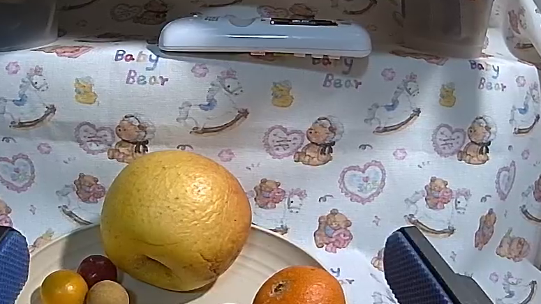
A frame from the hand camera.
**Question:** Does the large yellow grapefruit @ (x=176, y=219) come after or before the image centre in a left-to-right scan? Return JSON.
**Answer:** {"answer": "before"}

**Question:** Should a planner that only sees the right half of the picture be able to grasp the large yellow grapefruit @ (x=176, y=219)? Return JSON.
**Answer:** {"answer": "no"}

